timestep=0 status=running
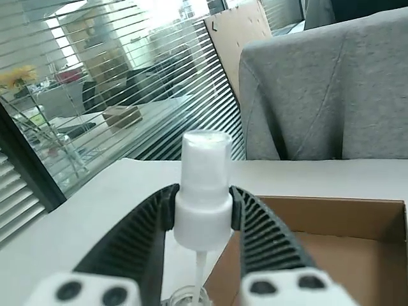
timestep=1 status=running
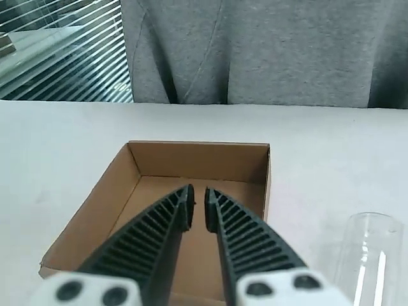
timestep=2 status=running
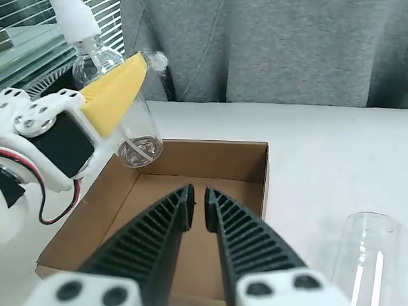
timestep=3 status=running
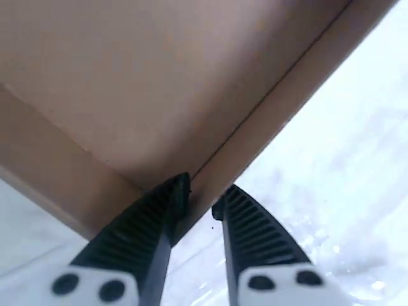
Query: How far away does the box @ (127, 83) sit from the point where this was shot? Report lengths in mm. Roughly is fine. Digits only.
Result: 158
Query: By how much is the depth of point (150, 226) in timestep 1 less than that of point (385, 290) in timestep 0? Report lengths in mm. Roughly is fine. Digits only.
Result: 198
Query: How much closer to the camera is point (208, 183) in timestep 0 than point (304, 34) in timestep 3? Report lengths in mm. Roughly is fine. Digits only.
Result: 48
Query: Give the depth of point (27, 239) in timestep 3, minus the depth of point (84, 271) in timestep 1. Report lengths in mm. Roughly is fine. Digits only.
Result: 81
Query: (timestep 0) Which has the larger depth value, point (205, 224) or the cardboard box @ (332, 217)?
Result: cardboard box @ (332, 217)
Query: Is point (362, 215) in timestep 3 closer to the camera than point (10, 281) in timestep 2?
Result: Yes.
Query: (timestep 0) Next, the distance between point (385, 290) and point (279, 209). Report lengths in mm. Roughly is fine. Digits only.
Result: 149
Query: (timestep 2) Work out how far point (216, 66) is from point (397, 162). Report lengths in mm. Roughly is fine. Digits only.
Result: 303
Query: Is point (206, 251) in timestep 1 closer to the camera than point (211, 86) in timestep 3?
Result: No.
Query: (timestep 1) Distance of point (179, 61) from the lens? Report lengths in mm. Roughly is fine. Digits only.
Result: 510
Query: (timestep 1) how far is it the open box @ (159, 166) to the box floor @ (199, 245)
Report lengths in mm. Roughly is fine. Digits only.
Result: 122
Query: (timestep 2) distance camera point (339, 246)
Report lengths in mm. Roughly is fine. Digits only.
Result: 284
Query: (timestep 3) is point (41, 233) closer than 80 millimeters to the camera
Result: No.
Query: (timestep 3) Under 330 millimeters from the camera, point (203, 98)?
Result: Yes.
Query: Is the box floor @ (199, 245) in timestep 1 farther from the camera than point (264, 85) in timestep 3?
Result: Yes.
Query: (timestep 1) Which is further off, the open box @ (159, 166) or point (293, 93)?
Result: point (293, 93)
